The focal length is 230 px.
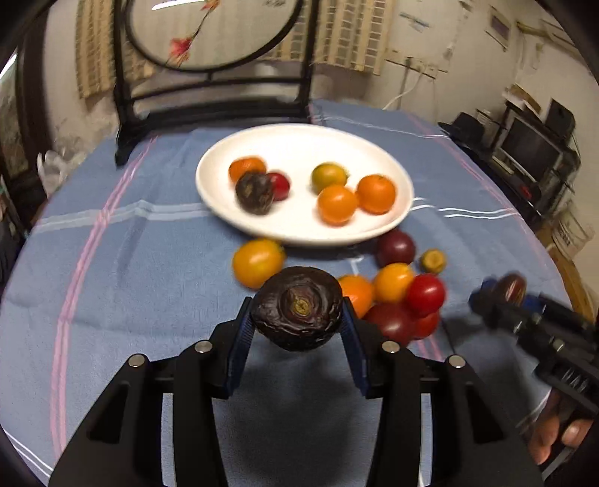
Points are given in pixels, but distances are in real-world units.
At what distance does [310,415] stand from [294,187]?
234 mm

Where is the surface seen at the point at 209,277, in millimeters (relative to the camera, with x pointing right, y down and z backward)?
(-73, 26, -183)

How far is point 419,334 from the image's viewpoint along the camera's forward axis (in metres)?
0.149

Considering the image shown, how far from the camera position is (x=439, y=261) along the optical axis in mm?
196

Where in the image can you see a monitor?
(532, 150)

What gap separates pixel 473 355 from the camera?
0.488ft

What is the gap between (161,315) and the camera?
0.154 metres

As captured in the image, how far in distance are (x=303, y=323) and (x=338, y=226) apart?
0.472ft

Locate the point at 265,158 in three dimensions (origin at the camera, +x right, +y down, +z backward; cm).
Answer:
(-4.2, -12.4, -30.6)

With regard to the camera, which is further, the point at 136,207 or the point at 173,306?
the point at 136,207

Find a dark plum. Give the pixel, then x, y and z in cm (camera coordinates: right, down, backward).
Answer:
[395, 247], at (8.7, 0.1, -18.8)

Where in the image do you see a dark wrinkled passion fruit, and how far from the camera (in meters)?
(297, 308), 0.106 meters

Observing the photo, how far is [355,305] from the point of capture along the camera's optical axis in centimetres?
14.3

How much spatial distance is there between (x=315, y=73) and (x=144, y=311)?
1.132m

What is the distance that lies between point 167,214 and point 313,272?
0.623 ft

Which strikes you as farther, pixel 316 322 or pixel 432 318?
pixel 432 318

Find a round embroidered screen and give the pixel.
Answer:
[215, 37]

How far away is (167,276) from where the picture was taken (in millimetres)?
177

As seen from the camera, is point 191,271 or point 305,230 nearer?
point 191,271

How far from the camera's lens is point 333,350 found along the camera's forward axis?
15.5cm

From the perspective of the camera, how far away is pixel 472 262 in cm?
22.1

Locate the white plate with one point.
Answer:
(300, 229)
